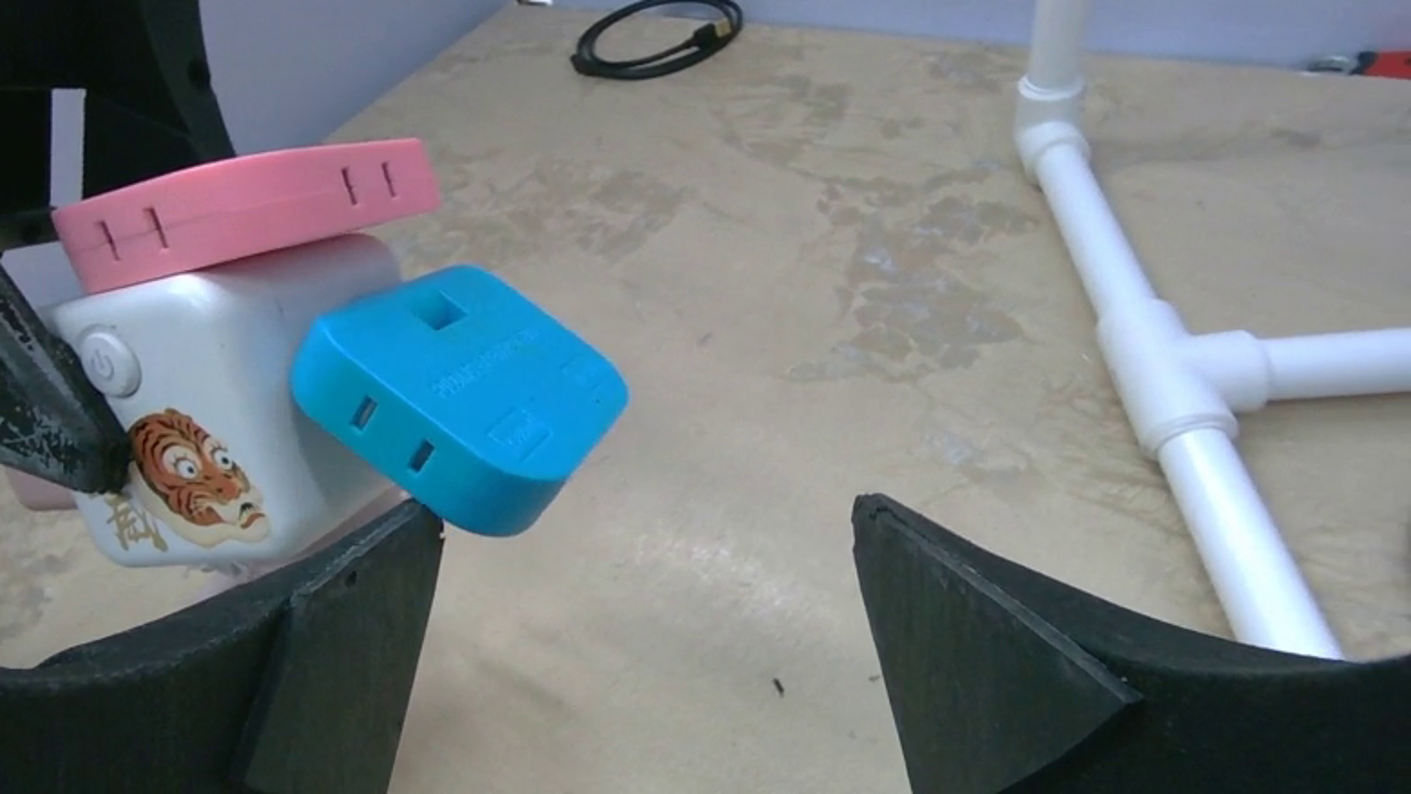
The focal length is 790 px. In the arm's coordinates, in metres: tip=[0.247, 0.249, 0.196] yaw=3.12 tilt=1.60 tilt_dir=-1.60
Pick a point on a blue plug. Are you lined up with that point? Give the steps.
Blue plug: at (453, 397)
Going straight down, the gripper lands: below the picture
Gap right in the picture ≈ -0.028 m
Gap up in the picture ≈ 0.008 m
Picture right, in the arm's axes = (cos(yaw), sin(yaw)) = (cos(3.12), sin(3.12)) = (-1.000, 0.022)
Picture up, in the arm's axes = (-sin(yaw), cos(yaw)) = (-0.022, -1.000)
Move = gap right × picture right + gap up × picture up = -0.028 × (-1.000, 0.022) + 0.008 × (-0.022, -1.000) = (0.028, -0.009) m
New position = tip + move = (0.247, 0.249) + (0.028, -0.009) = (0.275, 0.240) m
Length of the move = √(0.028² + (-0.009)²) = 0.029 m
Lined up (within 0.02 m)? 0.029 ≥ 0.02, so no
